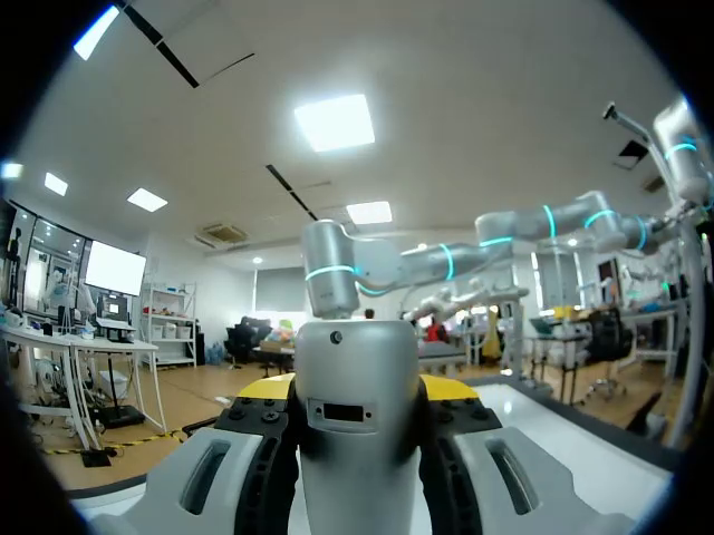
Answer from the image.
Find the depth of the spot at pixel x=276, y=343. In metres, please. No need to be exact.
2.1

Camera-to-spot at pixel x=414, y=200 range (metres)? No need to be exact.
3.1

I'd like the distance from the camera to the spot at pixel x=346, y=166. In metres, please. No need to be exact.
2.4

